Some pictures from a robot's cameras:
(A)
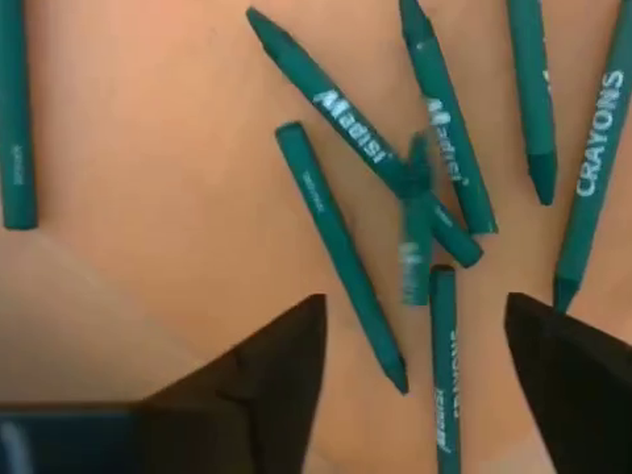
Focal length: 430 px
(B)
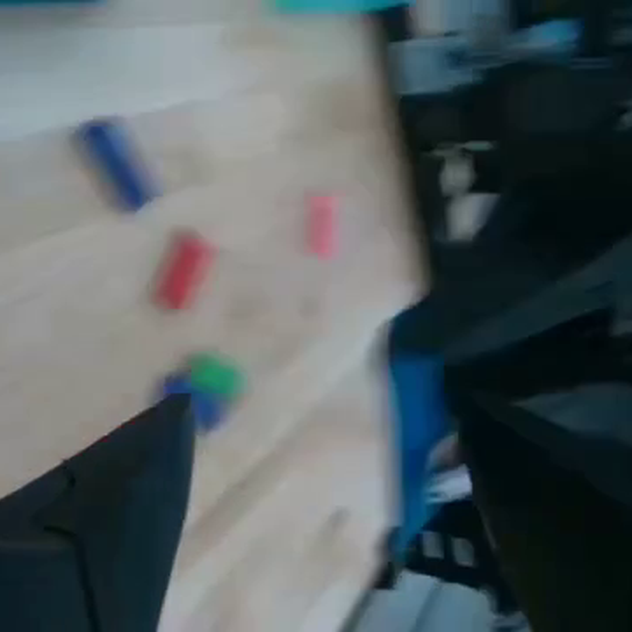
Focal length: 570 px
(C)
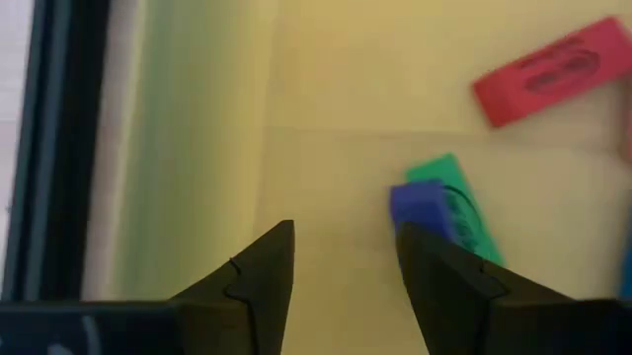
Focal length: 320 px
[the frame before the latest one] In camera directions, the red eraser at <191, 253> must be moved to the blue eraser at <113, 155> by 35 mm to the left, 47 mm up and 44 mm back.
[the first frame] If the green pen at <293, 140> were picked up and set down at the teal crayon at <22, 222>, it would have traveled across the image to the left.
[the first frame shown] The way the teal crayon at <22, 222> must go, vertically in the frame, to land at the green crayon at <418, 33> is up.
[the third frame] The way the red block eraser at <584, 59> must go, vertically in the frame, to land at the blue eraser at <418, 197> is down.
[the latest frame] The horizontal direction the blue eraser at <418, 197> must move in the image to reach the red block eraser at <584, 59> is right.
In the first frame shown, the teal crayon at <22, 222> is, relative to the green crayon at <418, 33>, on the left.
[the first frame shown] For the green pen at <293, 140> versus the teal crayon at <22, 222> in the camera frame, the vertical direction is up.
